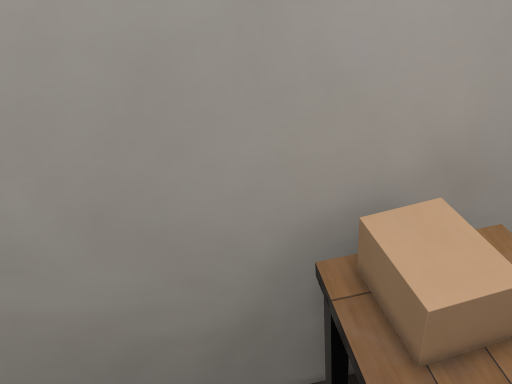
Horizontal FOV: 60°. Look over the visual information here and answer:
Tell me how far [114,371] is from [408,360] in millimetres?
698

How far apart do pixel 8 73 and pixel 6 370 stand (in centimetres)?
69.1

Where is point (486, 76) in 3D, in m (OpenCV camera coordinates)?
(0.409, -0.205, 0.790)

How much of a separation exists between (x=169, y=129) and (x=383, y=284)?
439 millimetres

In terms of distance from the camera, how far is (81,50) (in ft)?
2.12

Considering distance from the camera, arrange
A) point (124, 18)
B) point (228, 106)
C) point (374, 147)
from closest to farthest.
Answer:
point (124, 18)
point (228, 106)
point (374, 147)

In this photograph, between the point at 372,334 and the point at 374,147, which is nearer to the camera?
the point at 372,334

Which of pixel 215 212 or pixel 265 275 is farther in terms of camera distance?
pixel 265 275

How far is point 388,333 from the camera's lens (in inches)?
28.90

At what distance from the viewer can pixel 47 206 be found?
0.78 meters

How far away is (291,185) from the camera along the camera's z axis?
2.776 feet

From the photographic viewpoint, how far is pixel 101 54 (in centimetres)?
65.4

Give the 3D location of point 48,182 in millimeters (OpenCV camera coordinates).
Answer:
(-351, -16, 753)

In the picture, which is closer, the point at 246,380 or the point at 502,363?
the point at 502,363

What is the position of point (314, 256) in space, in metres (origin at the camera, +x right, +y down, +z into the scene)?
(0.126, 0.139, 0.962)

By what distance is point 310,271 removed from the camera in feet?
3.23

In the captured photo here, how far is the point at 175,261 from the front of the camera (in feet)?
2.95

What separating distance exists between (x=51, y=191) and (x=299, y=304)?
0.59 meters

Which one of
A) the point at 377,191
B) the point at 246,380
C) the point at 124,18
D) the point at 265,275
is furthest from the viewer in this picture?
the point at 246,380

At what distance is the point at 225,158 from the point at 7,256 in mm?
443

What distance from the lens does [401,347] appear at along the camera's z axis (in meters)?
0.71

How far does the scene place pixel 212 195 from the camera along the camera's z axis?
0.83m

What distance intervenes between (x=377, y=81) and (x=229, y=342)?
2.260 ft
